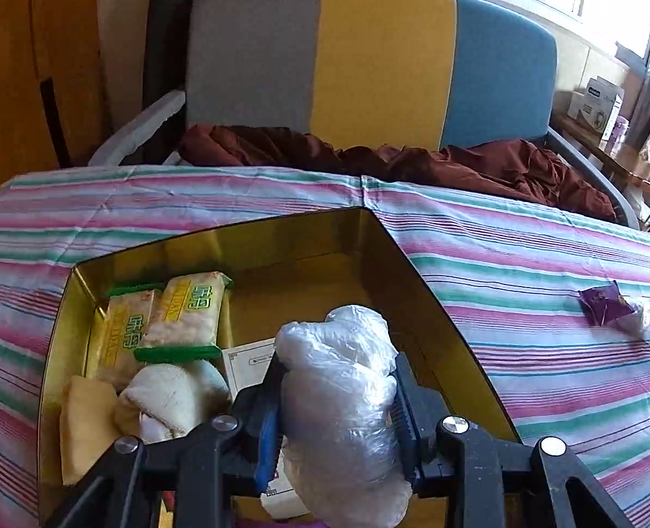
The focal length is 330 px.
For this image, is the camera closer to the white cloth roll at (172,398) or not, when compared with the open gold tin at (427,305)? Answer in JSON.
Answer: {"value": true}
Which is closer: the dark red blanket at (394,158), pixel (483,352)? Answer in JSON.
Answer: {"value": "pixel (483,352)"}
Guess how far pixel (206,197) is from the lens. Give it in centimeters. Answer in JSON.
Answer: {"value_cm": 39.4}
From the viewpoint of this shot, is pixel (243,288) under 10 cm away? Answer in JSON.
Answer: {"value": false}
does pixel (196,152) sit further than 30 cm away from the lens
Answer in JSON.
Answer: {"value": true}
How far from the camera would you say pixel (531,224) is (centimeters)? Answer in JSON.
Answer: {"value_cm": 41.4}
